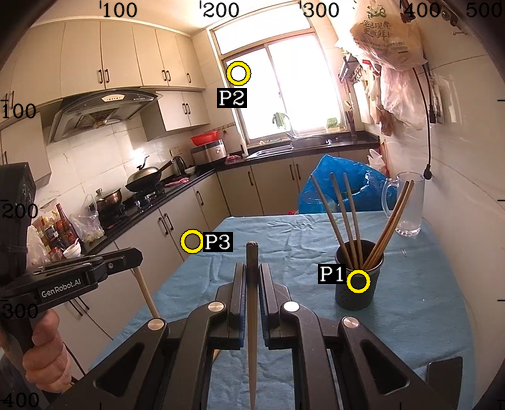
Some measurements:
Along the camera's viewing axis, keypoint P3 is 1.48 m out.
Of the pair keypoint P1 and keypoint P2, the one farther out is keypoint P2.
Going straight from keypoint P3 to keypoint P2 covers 1.93 m.
